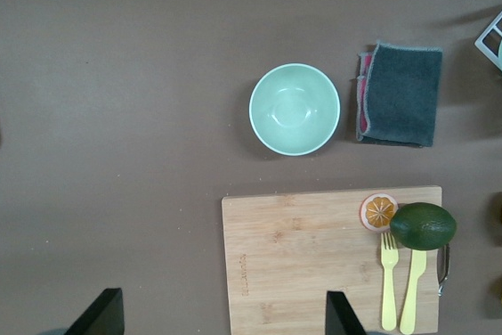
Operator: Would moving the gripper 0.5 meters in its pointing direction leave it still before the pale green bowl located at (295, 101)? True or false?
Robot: False
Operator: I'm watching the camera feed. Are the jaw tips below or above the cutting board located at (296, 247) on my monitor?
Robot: Below
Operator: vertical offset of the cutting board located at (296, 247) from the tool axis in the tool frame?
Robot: Down: 9 centimeters
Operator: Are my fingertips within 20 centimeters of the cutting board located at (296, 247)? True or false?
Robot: False
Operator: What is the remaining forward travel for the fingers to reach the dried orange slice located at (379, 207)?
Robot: 34 centimeters
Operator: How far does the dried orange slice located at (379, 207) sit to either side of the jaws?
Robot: Right: 20 centimeters
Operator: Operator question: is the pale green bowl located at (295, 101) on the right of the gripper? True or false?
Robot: True
